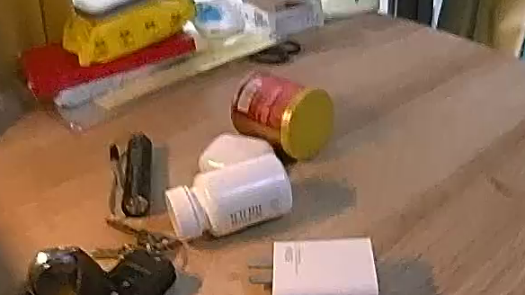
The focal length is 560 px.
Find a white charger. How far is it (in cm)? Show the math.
Position in the image: (326, 281)
Endpoints: (271, 285), (378, 279)
Size in the image = sqrt((378 - 271)**2 + (285 - 279)**2) = 107 px
Physical size ~ 5.8 cm
Depth = focal length * physical size / size in the image = 560 * 5.8 / 107 = 30.4 cm
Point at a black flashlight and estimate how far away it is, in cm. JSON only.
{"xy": [137, 173], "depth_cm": 41.1}
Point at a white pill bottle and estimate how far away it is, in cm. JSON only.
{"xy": [229, 204], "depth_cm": 34.6}
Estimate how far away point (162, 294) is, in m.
0.318
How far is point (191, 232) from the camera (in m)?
0.346
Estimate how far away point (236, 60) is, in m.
0.607
